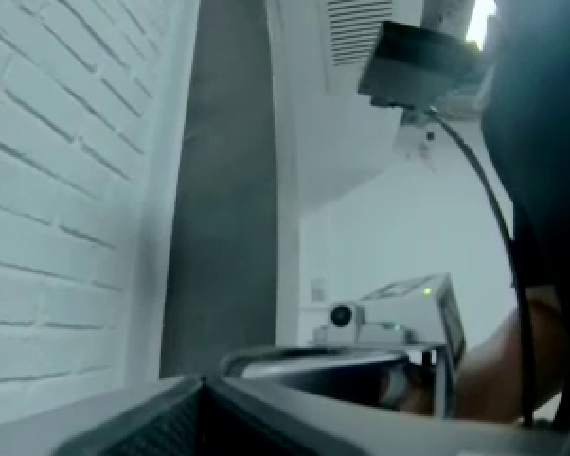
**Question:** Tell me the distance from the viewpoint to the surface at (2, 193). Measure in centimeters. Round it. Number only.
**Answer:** 20

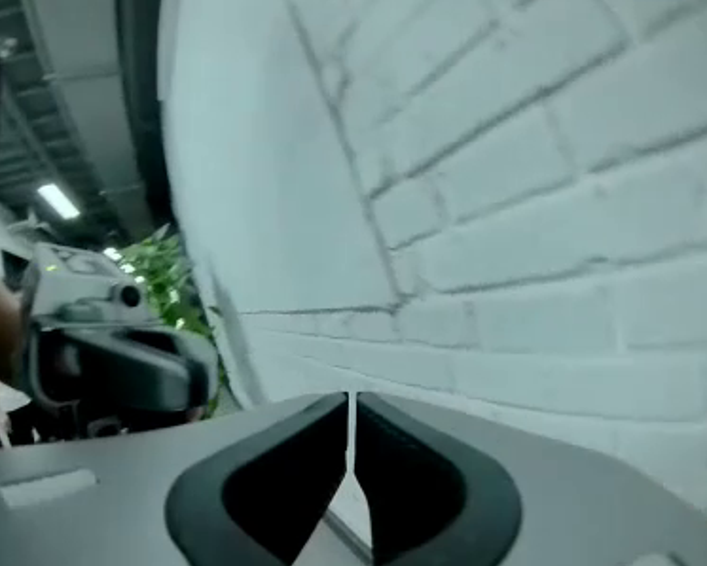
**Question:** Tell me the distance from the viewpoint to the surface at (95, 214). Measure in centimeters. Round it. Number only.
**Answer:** 271

